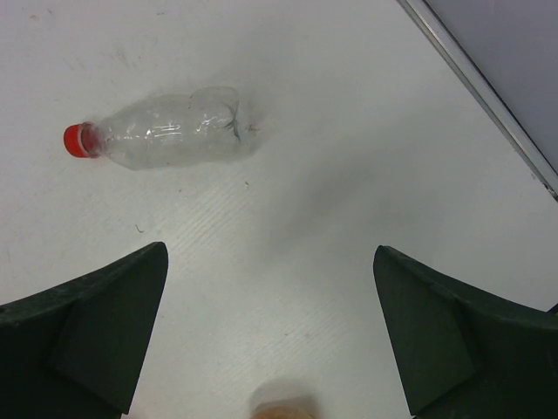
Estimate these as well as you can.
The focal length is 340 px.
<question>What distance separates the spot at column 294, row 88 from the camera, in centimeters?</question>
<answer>Approx. 32.3 cm</answer>
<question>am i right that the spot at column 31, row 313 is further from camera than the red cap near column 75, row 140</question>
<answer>Nope</answer>
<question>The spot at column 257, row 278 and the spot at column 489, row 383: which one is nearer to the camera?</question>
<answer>The spot at column 489, row 383</answer>
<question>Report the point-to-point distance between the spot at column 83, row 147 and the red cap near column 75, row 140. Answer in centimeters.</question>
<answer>Approx. 0.8 cm</answer>
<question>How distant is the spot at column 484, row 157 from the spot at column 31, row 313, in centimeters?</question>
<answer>Approx. 36.2 cm</answer>
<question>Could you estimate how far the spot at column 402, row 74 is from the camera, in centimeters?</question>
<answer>Approx. 32.3 cm</answer>
